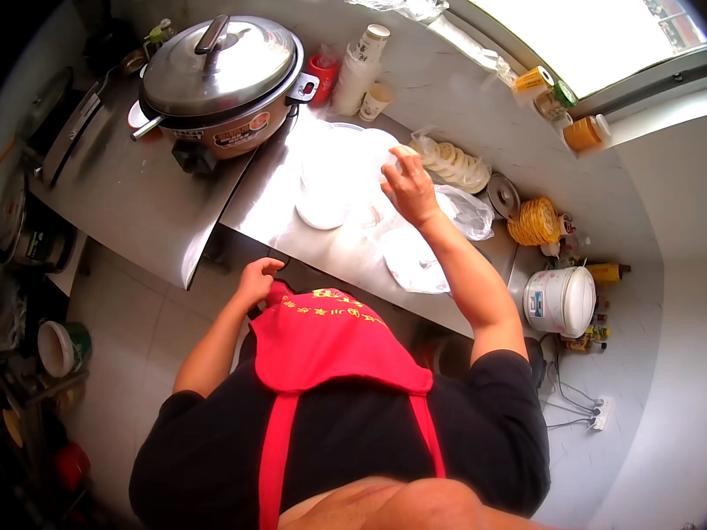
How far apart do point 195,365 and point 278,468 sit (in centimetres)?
31.0

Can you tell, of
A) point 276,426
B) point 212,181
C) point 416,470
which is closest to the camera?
point 416,470

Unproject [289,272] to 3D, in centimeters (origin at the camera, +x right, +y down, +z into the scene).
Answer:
(-30.3, 3.5, 126.7)

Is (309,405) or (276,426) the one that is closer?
(276,426)

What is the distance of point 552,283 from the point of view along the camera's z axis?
0.828 metres

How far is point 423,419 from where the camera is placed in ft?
0.726

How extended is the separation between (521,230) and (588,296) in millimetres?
380

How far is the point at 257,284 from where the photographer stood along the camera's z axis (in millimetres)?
529

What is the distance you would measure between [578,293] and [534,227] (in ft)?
0.996

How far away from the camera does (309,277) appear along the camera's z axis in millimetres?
1256

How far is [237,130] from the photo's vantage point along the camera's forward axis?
53.6 centimetres

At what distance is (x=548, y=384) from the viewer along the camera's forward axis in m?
1.013

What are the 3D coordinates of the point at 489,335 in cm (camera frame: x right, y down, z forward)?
(20.0, 10.3, 35.4)

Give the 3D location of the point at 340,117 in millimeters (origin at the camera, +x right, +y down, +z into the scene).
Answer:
(-50, -528, 868)

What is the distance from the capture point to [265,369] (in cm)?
26.1

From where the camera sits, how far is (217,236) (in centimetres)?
123.1

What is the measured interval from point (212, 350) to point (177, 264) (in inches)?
18.06

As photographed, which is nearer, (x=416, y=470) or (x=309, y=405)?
(x=416, y=470)

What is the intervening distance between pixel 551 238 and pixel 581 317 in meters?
0.322

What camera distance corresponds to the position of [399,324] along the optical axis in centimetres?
162.8

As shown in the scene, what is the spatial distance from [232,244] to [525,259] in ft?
4.507

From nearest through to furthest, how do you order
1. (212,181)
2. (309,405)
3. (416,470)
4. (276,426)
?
(416,470)
(276,426)
(309,405)
(212,181)

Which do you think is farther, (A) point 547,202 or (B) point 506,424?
(A) point 547,202
